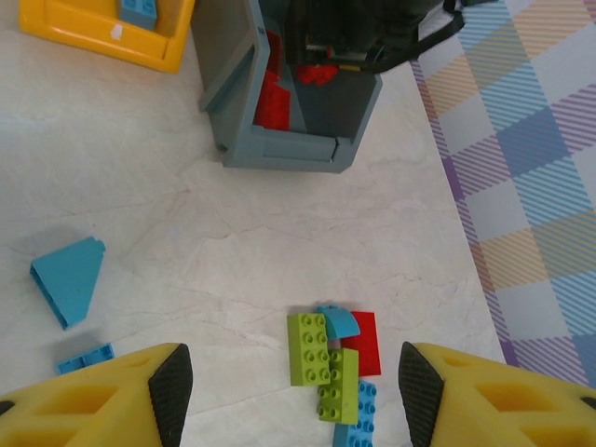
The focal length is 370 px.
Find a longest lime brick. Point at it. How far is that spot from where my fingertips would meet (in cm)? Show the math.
Where the fingertips would meet: at (295, 363), depth ≈ 9.3 cm
Longest lime brick: at (307, 335), depth ≈ 33.3 cm
Forward = object depth - fingertip depth = 33.3 - 9.3 = 24.0 cm
Right of the fingertips ≈ 1.3 cm
Down from the fingertips ≈ 6.6 cm
Distance = √(forward² + right² + down²) = √(24.0² + 1.3² + 6.6²) = 24.9 cm
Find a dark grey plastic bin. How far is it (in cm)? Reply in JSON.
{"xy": [330, 115], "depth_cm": 42.2}
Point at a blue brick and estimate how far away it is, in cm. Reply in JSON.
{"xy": [345, 433], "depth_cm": 33.2}
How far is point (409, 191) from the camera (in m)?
0.553
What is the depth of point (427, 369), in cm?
7.5
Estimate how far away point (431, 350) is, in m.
0.082
